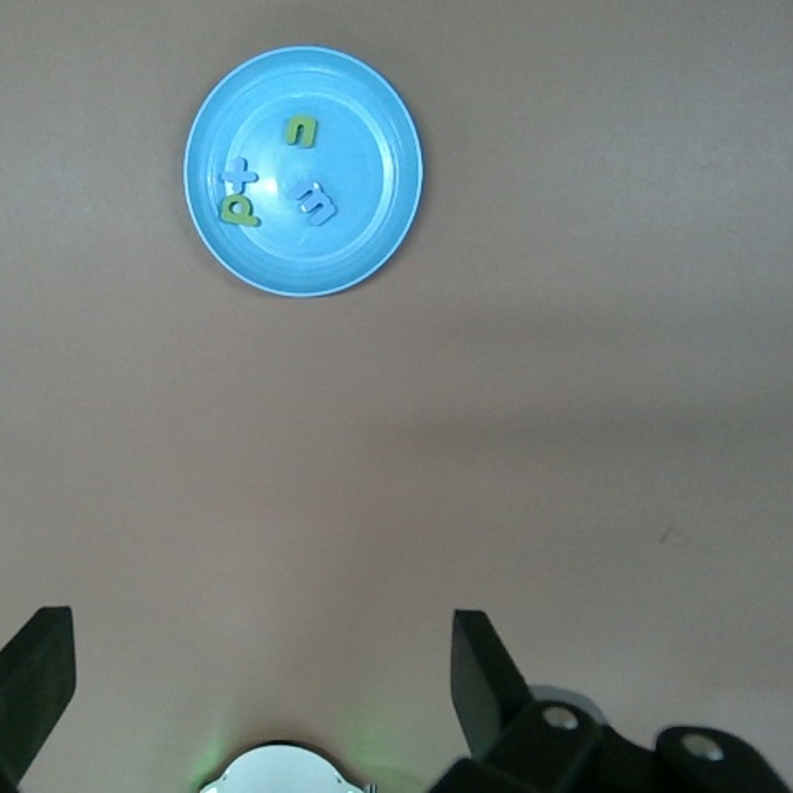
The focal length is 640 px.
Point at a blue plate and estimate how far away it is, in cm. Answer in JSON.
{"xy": [364, 116], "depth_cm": 53.3}
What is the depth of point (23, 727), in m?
0.125
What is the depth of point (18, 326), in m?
0.600
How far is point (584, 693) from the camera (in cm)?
65.8
